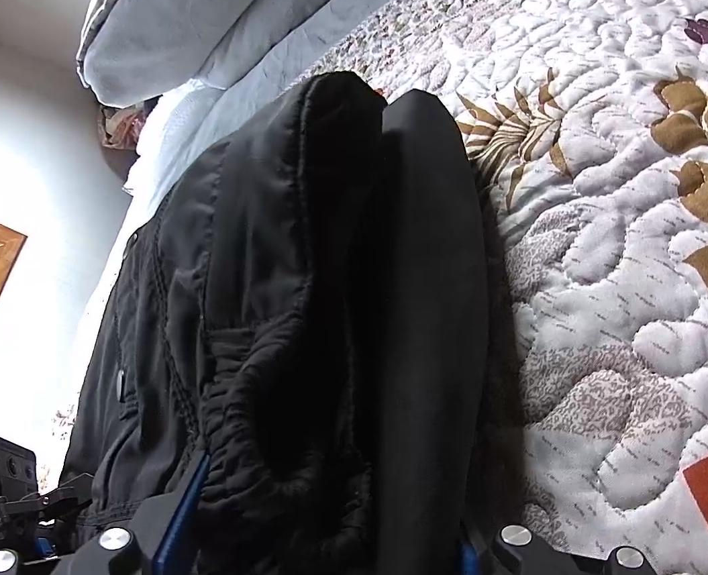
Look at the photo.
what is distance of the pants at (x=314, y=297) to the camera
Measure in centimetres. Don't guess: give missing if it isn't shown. about 9.4 cm
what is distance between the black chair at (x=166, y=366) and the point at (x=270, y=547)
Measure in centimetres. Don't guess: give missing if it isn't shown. missing
